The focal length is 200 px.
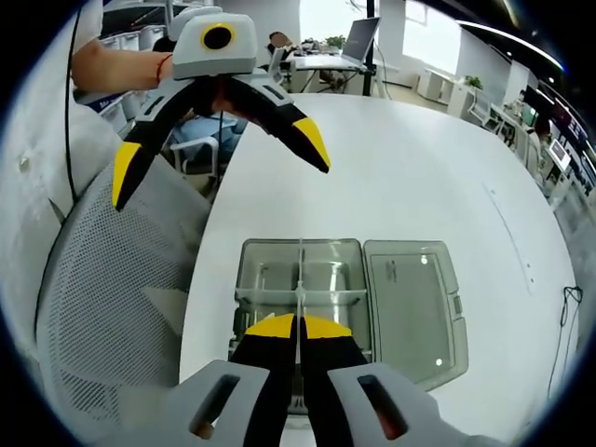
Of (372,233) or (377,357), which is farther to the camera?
(372,233)

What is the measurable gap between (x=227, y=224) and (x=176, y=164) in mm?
921

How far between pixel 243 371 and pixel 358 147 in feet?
1.291

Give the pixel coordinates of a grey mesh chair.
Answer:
(113, 298)

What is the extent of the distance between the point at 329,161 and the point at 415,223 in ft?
0.597

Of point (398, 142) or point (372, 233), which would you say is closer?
point (372, 233)

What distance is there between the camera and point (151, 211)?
7.77 inches

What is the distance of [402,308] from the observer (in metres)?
0.161

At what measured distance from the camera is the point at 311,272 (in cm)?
21.4

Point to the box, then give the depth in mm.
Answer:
(256, 280), 210 mm

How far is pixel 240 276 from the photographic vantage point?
0.168 m

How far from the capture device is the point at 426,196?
0.277m

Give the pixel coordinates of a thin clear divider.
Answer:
(300,270)

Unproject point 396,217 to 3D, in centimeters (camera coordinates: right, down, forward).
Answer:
(13.8, -1.4, 25.5)

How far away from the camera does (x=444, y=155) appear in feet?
1.170

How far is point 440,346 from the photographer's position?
0.134 meters

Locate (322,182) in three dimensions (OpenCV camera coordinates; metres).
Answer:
(0.037, -0.069, 0.298)

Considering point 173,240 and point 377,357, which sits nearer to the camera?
point 377,357

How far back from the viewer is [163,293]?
0.193m

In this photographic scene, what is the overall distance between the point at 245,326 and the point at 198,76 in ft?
0.773
